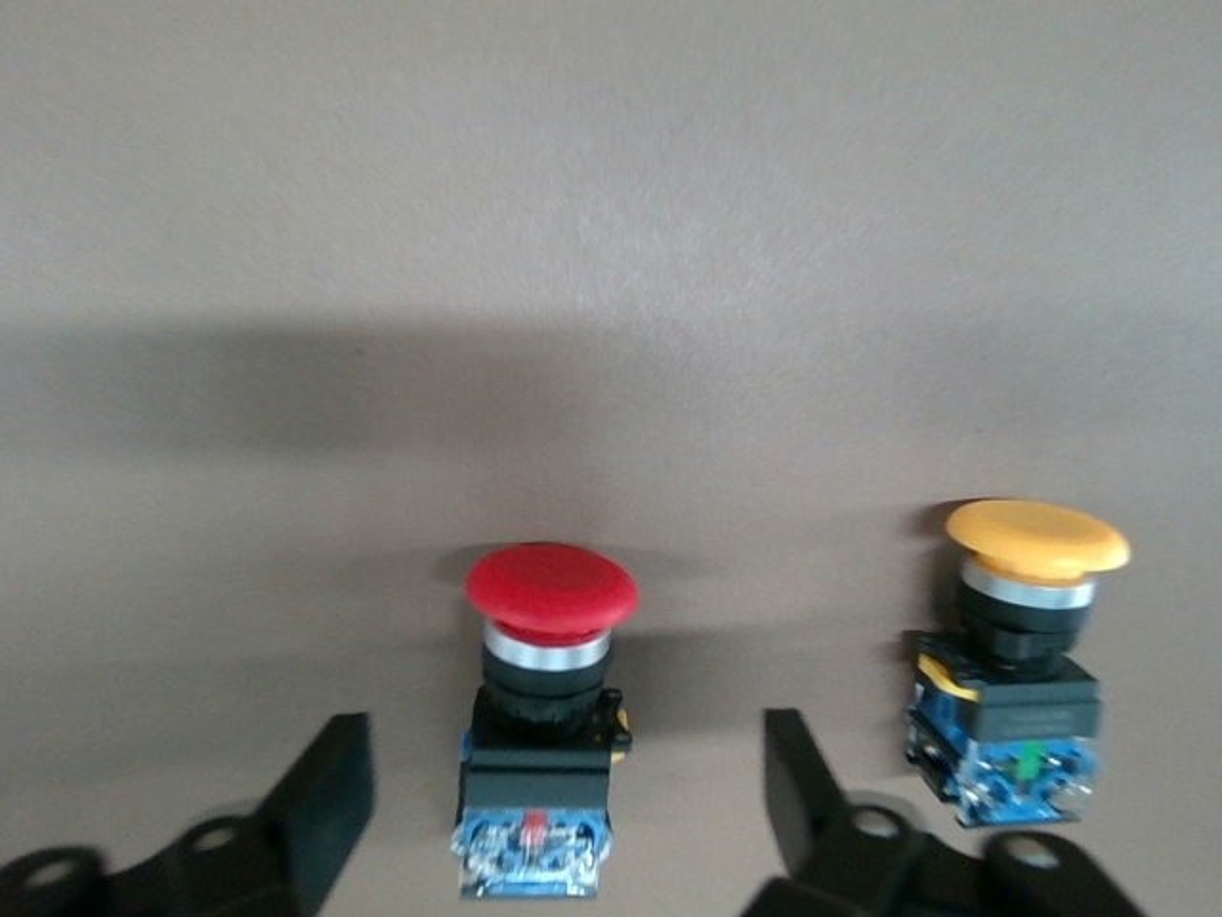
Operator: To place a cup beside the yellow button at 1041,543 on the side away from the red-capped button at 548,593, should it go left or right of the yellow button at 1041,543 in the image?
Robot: Right.
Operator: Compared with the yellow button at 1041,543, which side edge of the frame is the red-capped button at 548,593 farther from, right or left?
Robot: Right.
